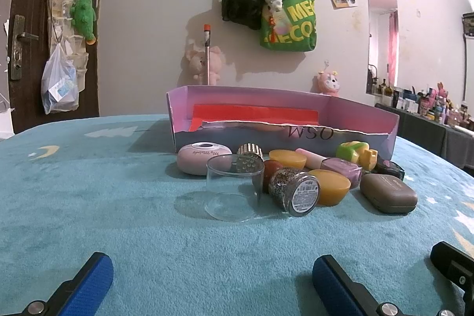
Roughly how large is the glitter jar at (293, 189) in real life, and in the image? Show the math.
True size ~ 3.0 cm
Edge pixels: (283, 210), (303, 171)
Size in the image = sqrt((303 - 283)**2 + (210 - 171)**2) = 44 px
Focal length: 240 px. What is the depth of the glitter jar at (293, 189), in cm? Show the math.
Distance = focal length * true size / size in the image = 240 * 3.0 / 44 = 16.4 cm
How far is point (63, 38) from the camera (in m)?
0.79
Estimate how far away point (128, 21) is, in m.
1.14
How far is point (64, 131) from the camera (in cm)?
41.2
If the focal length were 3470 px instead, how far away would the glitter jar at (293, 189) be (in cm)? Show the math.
Distance = focal length * true size / size in the image = 3470 * 3.0 / 44 = 236.6 cm
